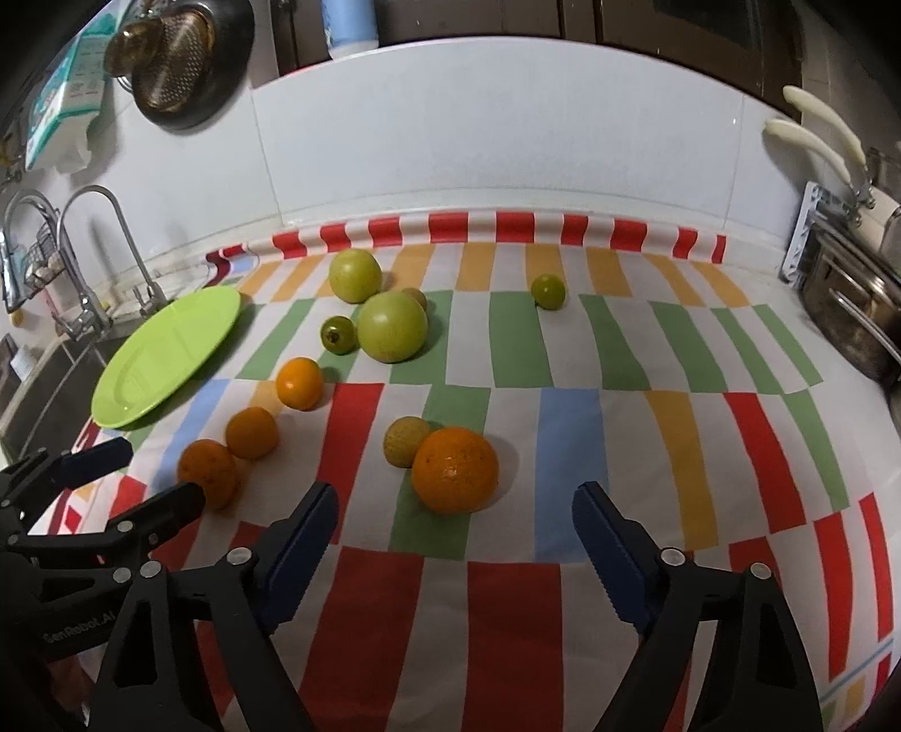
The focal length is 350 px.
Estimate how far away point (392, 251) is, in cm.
37.8
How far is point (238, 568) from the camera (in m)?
0.061
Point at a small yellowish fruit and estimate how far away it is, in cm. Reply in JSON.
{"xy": [406, 440], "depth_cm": 17.2}
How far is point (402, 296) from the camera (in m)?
0.227
